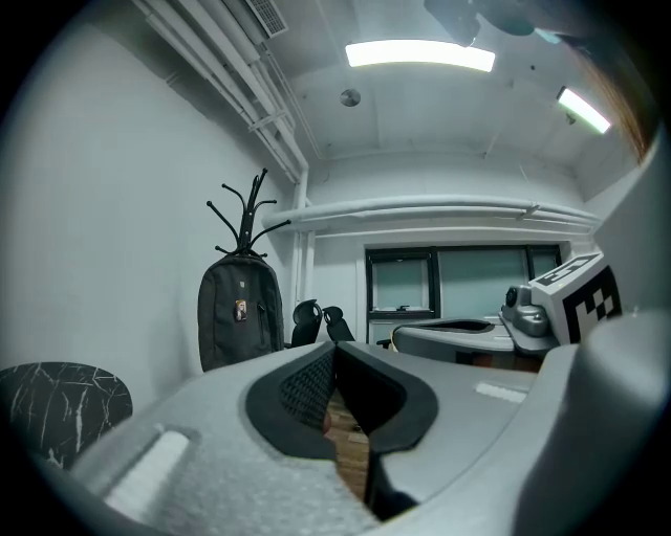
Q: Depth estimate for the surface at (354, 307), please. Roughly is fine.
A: 1.84 metres
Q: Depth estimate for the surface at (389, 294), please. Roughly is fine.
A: 2.09 metres
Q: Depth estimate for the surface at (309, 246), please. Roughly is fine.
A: 1.93 metres
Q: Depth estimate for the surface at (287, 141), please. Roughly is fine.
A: 1.41 metres
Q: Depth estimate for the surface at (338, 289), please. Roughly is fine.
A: 1.91 metres
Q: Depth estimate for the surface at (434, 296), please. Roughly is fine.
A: 1.83 metres
